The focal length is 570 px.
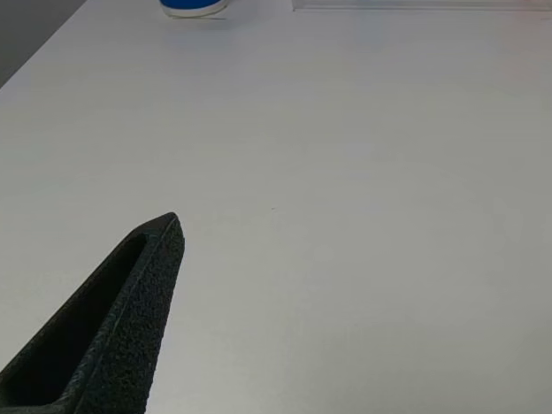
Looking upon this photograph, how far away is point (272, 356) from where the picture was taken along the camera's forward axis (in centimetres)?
25.0

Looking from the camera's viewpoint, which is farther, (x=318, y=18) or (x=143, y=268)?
(x=318, y=18)

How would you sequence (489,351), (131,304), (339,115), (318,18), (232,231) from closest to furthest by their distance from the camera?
(131,304) < (489,351) < (232,231) < (339,115) < (318,18)

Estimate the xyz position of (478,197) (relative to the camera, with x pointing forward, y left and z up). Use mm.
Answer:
(313, -115, 6)

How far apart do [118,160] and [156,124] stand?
4.3cm

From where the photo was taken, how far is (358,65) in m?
0.448

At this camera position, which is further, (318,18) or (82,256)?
(318,18)

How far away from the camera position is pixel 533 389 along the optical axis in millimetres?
219

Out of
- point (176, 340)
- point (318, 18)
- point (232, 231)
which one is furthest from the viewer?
point (318, 18)

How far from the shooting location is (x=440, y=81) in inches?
16.41

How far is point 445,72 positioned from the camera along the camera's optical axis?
42.6 centimetres

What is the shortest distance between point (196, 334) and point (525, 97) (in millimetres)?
280

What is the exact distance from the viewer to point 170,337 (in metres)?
0.265

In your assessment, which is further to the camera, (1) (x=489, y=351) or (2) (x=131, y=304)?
(1) (x=489, y=351)

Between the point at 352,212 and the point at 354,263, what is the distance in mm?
38

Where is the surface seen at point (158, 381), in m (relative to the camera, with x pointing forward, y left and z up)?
(0.248, 0.049, -0.074)

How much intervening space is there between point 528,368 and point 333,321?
0.089 m

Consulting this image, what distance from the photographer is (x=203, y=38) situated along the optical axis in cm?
51.0

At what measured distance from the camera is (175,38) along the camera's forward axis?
51.5 cm

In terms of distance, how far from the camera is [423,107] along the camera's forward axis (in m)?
0.390

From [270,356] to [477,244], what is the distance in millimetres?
121

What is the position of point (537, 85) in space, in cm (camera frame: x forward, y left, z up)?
(40.0, -19.1, 9.0)

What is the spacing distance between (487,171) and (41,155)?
0.282 m
